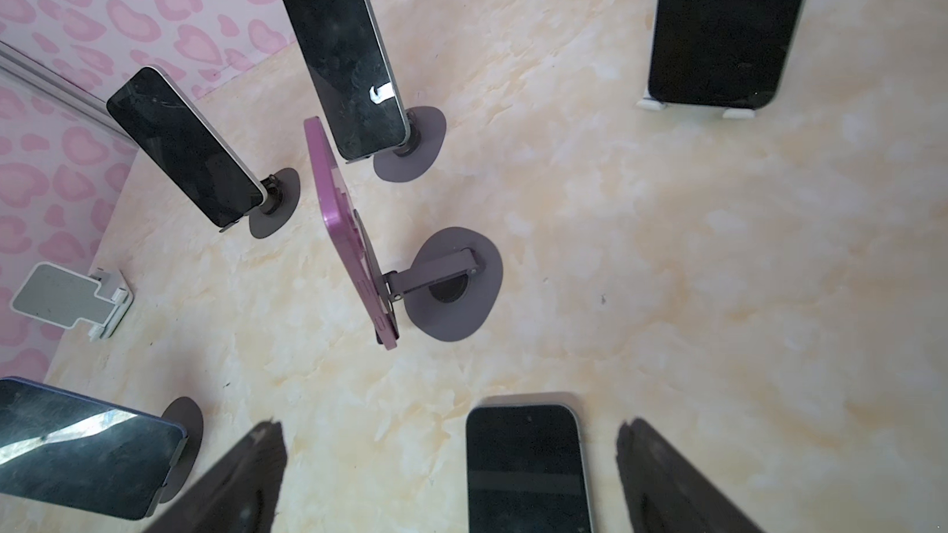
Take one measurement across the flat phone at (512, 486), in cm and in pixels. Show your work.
True size ~ 6.9 cm
Endpoints: (468, 488), (586, 485)
Apparent size = sqrt((586 - 468)**2 + (488 - 485)**2) = 118 px
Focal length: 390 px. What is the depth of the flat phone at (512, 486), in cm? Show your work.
Distance = focal length * true size / apparent size = 390 * 6.9 / 118 = 22.8 cm
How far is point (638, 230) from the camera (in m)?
0.253
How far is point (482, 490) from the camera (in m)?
0.230
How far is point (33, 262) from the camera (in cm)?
65.9
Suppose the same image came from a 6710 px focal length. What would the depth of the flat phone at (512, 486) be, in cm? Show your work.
Distance = focal length * true size / apparent size = 6710 * 6.9 / 118 = 392.4 cm
